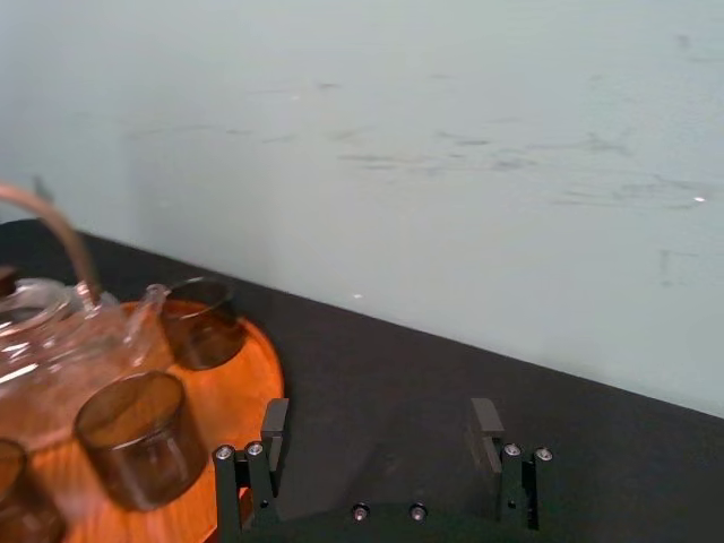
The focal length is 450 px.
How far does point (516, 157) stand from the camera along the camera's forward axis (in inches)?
13.20

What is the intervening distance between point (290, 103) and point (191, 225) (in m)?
0.249

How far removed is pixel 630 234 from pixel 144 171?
0.569m

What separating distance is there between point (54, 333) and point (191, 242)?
30.0cm

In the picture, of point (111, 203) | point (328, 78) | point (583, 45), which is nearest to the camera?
point (583, 45)

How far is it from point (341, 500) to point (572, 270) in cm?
24.1

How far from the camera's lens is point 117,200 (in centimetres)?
66.3

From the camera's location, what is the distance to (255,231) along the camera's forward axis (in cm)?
52.3

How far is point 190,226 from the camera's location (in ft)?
1.933

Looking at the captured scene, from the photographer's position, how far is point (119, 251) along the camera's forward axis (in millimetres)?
674

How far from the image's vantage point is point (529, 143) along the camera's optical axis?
0.326 metres

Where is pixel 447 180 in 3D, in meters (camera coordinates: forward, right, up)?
(0.372, 0.069, 0.082)

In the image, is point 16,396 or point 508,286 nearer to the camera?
point 16,396

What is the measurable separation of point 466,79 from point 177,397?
12.05 inches

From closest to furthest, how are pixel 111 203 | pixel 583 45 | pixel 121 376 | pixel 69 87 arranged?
pixel 583 45, pixel 121 376, pixel 69 87, pixel 111 203

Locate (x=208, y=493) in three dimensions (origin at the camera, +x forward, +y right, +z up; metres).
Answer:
(0.286, -0.101, -0.139)

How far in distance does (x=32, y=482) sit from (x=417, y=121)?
35.2 centimetres

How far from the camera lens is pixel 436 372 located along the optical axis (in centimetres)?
38.6

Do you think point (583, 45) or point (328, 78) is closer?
point (583, 45)

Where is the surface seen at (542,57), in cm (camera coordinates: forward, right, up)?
(29.7, 12.0, 14.9)

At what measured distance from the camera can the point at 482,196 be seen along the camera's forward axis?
0.362 metres

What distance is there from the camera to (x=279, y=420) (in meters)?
0.165

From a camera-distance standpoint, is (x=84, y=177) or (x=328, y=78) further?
(x=84, y=177)
